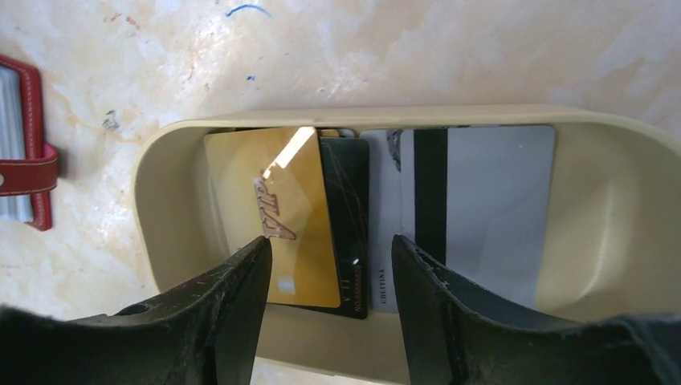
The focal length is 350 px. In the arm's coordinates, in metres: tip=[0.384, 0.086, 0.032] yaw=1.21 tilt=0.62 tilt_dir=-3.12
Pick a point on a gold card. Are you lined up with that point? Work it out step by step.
Gold card: at (273, 208)
Spot straight below the gripper: (331, 242)
Gap right in the image ≈ -0.026 m
Gap up in the image ≈ 0.014 m
Image right, in the arm's axes = (cos(yaw), sin(yaw)) = (cos(1.21), sin(1.21)) = (0.353, 0.936)
Image up, in the arm's axes = (-sin(yaw), cos(yaw)) = (-0.936, 0.353)
Move = gap right × image right + gap up × image up = -0.026 × (0.353, 0.936) + 0.014 × (-0.936, 0.353) = (-0.022, -0.019) m
New position = tip + move = (0.384, 0.086) + (-0.022, -0.019) = (0.362, 0.067) m
Distance to move = √((-0.022)² + (-0.019)²) = 0.029 m
Lined up (within 0.02 m)? 0.029 ≥ 0.02, so no
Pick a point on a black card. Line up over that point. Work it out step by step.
Black card: at (349, 200)
Spot straight below the gripper: (331, 242)
Gap right in the image ≈ 0.008 m
Gap up in the image ≈ 0.020 m
Image right, in the arm's axes = (cos(yaw), sin(yaw)) = (cos(1.21), sin(1.21)) = (0.353, 0.936)
Image up, in the arm's axes = (-sin(yaw), cos(yaw)) = (-0.936, 0.353)
Move = gap right × image right + gap up × image up = 0.008 × (0.353, 0.936) + 0.020 × (-0.936, 0.353) = (-0.016, 0.015) m
New position = tip + move = (0.384, 0.086) + (-0.016, 0.015) = (0.368, 0.101) m
Distance to move = √((-0.016)² + 0.015²) = 0.022 m
Lined up already (within 0.02 m)? 0.022 ≥ 0.02, so no
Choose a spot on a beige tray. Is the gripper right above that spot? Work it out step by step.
Beige tray: at (152, 184)
Spot straight below the gripper: (331, 242)
Gap right in the image ≈ -0.066 m
Gap up in the image ≈ 0.027 m
Image right, in the arm's axes = (cos(yaw), sin(yaw)) = (cos(1.21), sin(1.21)) = (0.353, 0.936)
Image up, in the arm's axes = (-sin(yaw), cos(yaw)) = (-0.936, 0.353)
Move = gap right × image right + gap up × image up = -0.066 × (0.353, 0.936) + 0.027 × (-0.936, 0.353) = (-0.049, -0.052) m
New position = tip + move = (0.384, 0.086) + (-0.049, -0.052) = (0.335, 0.034) m
Distance to move = √((-0.049)² + (-0.052)²) = 0.071 m
Lined up (within 0.02 m)? 0.071 ≥ 0.02, so no
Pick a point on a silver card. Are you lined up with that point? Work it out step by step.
Silver card: at (498, 200)
Spot straight below the gripper: (331, 242)
Gap right in the image ≈ 0.066 m
Gap up in the image ≈ 0.021 m
Image right, in the arm's axes = (cos(yaw), sin(yaw)) = (cos(1.21), sin(1.21)) = (0.353, 0.936)
Image up, in the arm's axes = (-sin(yaw), cos(yaw)) = (-0.936, 0.353)
Move = gap right × image right + gap up × image up = 0.066 × (0.353, 0.936) + 0.021 × (-0.936, 0.353) = (0.004, 0.069) m
New position = tip + move = (0.384, 0.086) + (0.004, 0.069) = (0.388, 0.155) m
Distance to move = √(0.004² + 0.069²) = 0.069 m
Lined up (within 0.02 m)? 0.069 ≥ 0.02, so no
